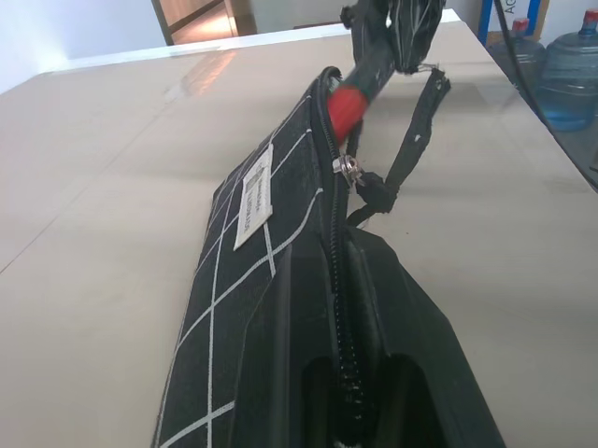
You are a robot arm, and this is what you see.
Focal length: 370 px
How far is pixel 581,301 away from the white label at 253,196?
Answer:
~6.4 inches
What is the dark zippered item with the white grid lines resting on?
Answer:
A pale, flat tabletop
I need to know: is the white label at 253,196 over 4 inches from the camera?
Answer:
Yes
Pixel 510,98 and pixel 116,404: which of them is farther from the lens?
Answer:
I'd go with pixel 510,98.
Check whether the distance from the camera to pixel 537,324 is below 3 inches.
Answer:
No
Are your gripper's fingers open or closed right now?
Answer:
It's hard to tell, because the dark fingers blend in with the dark item in front of them.
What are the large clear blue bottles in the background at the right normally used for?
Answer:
They are normally used for storing and supplying drinking water.
